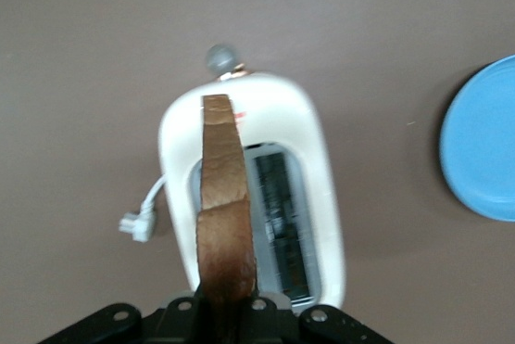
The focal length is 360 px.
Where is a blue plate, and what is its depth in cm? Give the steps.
Location: (495, 127)
Edge pixels: (493, 63), (493, 218)
Size in the image = 218 - 63 = 155 px
True size ~ 18.3 cm
Distance = focal length * true size / size in the image = 360 * 18.3 / 155 = 42.5 cm
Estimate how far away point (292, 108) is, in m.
0.269
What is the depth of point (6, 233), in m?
0.451
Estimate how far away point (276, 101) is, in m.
0.267
